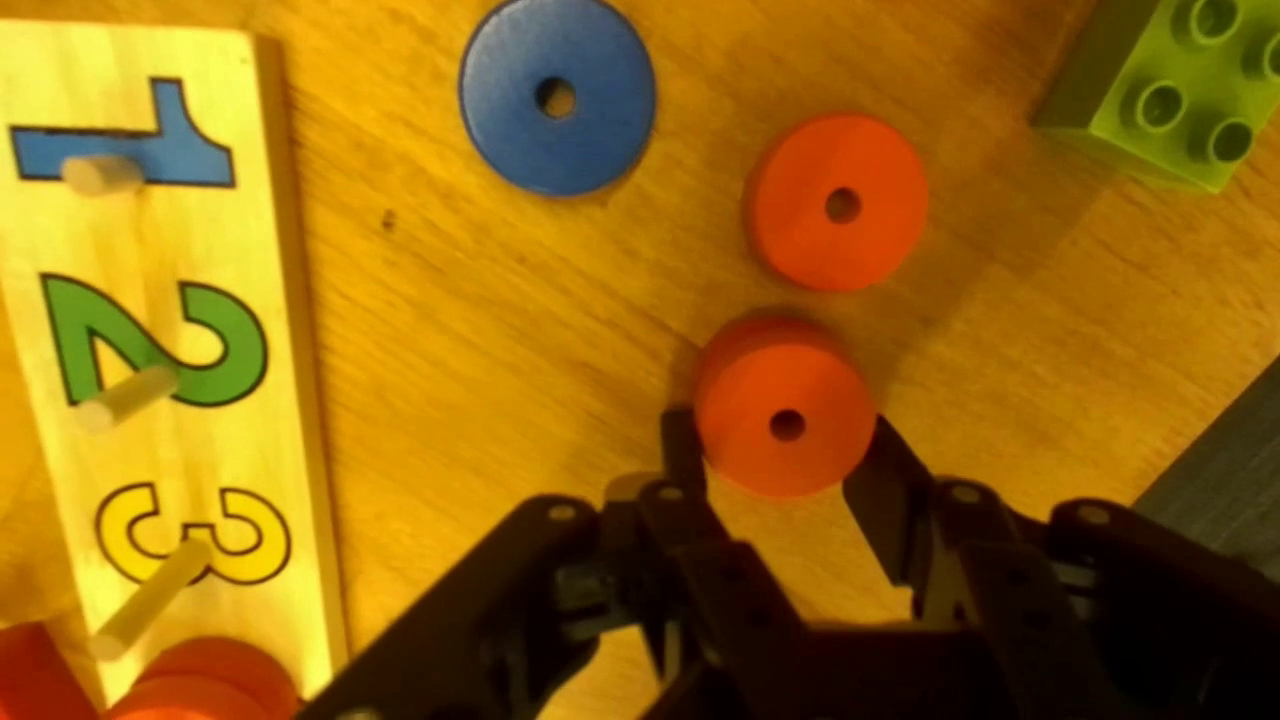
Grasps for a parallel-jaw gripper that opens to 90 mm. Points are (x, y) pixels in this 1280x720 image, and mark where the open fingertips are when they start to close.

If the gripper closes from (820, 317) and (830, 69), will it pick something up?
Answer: Yes

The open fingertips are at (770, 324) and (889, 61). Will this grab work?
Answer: Yes

